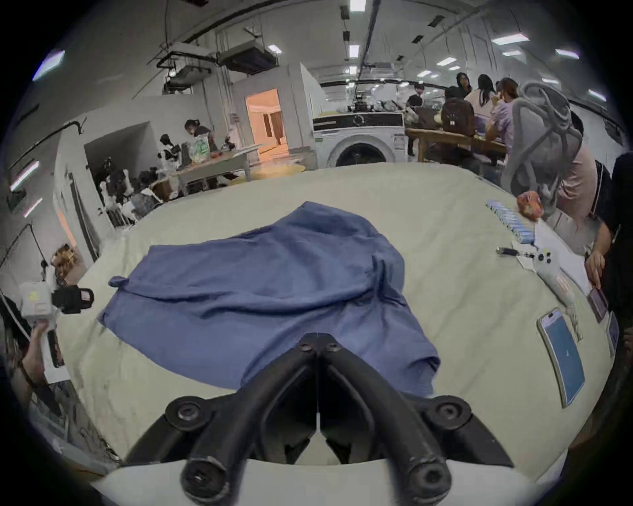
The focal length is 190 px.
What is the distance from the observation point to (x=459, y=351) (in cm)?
14.6

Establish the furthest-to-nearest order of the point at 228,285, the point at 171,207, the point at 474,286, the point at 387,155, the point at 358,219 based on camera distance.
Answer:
1. the point at 387,155
2. the point at 171,207
3. the point at 358,219
4. the point at 228,285
5. the point at 474,286

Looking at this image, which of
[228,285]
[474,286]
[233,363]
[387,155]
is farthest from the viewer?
[387,155]

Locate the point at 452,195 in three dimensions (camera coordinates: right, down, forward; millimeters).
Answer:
(406, -173, 445)

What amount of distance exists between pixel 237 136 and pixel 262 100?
139.9 centimetres

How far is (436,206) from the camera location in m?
0.400

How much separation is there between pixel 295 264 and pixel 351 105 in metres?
2.351

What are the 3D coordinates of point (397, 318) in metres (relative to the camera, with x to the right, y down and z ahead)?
(0.089, 0.072, 0.186)

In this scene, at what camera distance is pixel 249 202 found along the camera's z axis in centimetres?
61.4

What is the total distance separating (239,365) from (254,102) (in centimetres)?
662.1

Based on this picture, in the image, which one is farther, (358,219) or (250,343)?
(358,219)

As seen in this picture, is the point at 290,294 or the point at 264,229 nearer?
the point at 290,294

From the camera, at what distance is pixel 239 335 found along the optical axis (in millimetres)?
201

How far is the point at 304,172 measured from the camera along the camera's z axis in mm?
865

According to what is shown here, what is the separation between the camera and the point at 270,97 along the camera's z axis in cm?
428.6

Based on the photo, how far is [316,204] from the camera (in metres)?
0.348

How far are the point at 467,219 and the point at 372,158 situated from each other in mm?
936

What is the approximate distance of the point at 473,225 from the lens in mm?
313

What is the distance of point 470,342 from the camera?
0.486 ft

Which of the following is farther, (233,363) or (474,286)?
(474,286)

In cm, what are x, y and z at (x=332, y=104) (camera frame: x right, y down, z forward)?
(60.1, -548.3, 548.6)

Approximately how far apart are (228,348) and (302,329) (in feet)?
0.308

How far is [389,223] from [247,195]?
572mm
